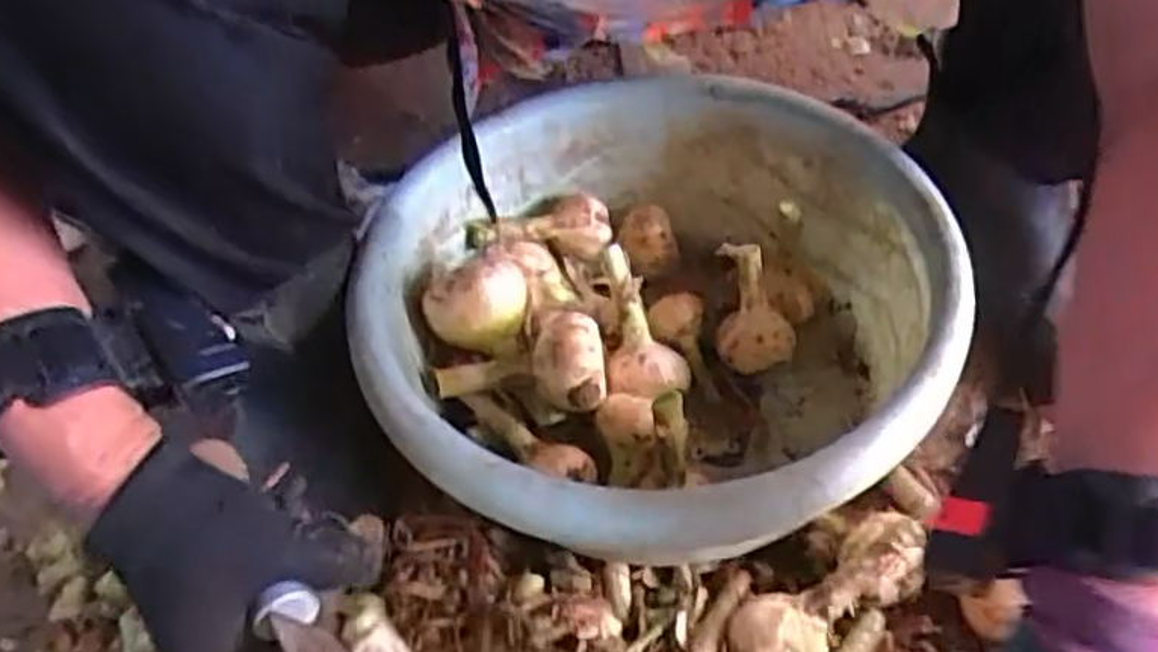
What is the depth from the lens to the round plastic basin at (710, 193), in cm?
56.0
